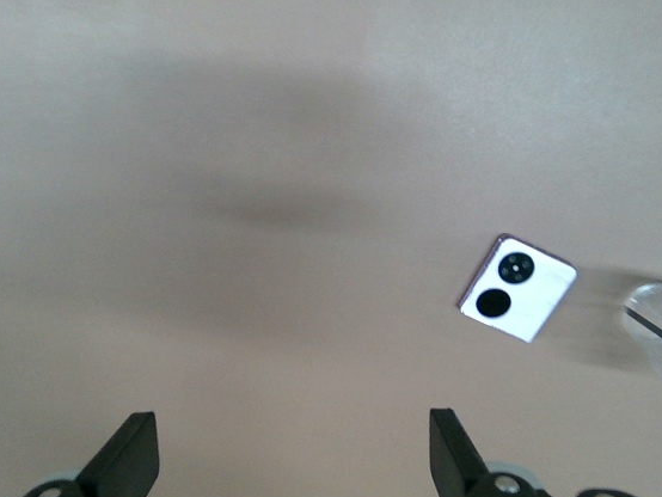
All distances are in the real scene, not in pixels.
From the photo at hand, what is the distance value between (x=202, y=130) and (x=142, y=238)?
0.135 metres

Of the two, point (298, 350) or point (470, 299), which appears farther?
point (298, 350)

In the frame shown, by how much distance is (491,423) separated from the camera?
1.631 ft

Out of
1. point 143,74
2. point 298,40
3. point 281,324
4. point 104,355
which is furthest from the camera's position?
point 104,355

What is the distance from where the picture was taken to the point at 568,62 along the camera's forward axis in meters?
0.378

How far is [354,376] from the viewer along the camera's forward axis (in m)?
0.503

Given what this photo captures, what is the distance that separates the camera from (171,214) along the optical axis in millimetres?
472

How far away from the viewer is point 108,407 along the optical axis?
568 mm

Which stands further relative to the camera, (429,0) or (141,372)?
(141,372)

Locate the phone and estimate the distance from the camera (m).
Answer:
(518, 288), 0.439 m

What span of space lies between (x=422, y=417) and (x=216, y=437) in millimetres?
248

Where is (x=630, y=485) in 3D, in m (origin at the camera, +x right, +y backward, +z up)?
(0.322, -0.498, -0.256)

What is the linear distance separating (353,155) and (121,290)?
0.298 metres

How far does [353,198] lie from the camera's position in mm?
440

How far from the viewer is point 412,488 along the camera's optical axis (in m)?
0.540

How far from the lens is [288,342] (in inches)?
19.71

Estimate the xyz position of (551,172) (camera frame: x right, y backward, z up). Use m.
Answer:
(0.194, -0.408, 0.067)

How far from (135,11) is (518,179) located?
377mm
